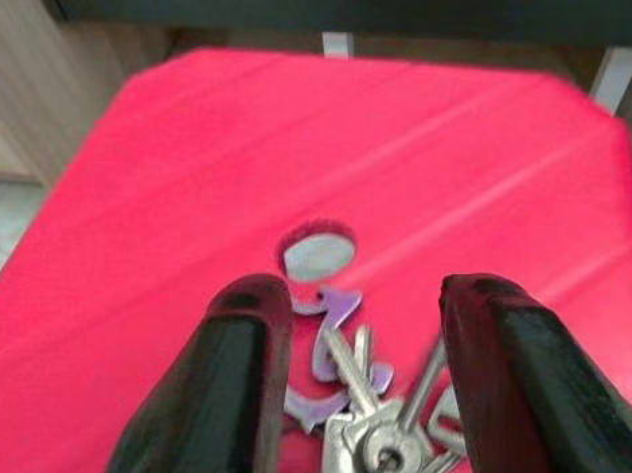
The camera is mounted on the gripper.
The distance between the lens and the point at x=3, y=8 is 68.8 centimeters.
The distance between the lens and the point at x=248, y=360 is 6.6 centimeters.
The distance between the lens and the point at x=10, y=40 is 70.0 centimeters.
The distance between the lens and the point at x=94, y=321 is 21.1 centimeters.
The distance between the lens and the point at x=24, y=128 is 73.5 centimeters.
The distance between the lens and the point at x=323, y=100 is 27.2 centimeters.
